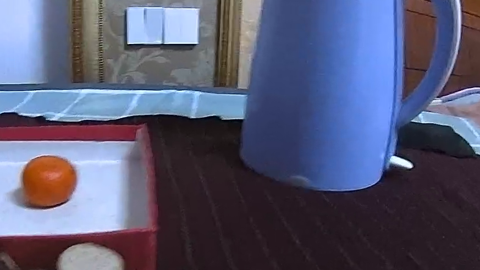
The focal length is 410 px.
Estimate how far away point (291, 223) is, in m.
0.288
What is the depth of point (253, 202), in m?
0.319
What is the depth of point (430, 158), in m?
0.430
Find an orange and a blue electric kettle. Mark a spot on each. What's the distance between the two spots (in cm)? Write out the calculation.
Orange: pixel (48, 176), depth ≈ 27.9 cm
Blue electric kettle: pixel (325, 111), depth ≈ 32.7 cm
Difference in the image plane ≈ 21.9 cm
Depth difference = 32.7 - 27.9 = 4.8 cm
Total distance = sqrt(difference in the image plane^2 + depth difference^2) = sqrt(21.9^2 + 4.8^2) = 22.4 cm
